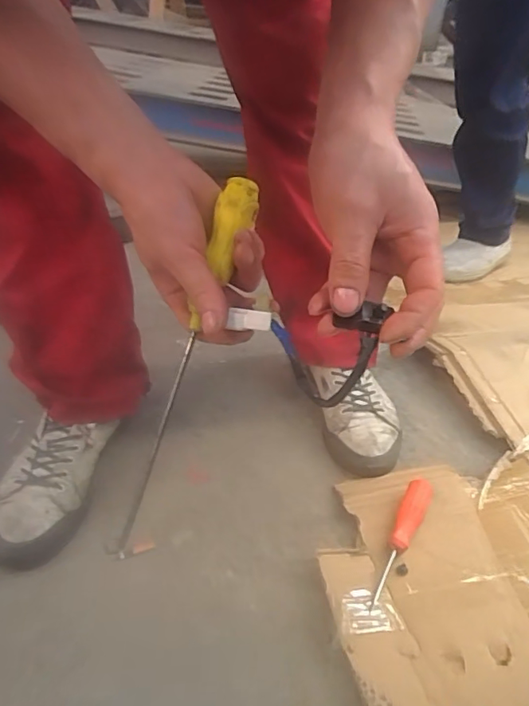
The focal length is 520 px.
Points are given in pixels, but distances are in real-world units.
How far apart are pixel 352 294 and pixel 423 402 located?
52.2 centimetres

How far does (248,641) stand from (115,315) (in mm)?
367

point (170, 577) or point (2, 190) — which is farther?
point (170, 577)

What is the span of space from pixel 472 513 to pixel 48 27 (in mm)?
624

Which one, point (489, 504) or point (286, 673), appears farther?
point (489, 504)

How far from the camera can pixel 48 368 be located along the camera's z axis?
0.57 metres

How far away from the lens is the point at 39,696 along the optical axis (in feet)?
1.48

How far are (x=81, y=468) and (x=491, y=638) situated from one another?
464 mm

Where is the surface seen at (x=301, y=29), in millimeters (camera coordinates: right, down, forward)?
(37, -326, 521)

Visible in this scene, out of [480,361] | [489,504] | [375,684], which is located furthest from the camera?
[480,361]

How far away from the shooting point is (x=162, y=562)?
0.55m

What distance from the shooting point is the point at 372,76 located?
12.85 inches

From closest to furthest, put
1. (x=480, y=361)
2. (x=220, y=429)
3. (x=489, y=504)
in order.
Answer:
1. (x=489, y=504)
2. (x=220, y=429)
3. (x=480, y=361)

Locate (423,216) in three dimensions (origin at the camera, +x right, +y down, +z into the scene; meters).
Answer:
(0.098, -0.084, 0.317)

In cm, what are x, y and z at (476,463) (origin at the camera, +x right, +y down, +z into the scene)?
(29.3, 15.3, 71.4)

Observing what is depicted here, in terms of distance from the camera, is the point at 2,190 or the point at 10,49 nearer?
the point at 10,49

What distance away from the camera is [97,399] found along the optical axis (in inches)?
23.34

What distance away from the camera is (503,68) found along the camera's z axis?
87.4 centimetres

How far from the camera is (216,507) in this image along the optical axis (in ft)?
2.03

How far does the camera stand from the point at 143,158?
1.241 feet

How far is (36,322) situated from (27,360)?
0.173ft

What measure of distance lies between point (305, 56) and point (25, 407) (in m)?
0.58

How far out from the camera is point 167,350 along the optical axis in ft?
3.07
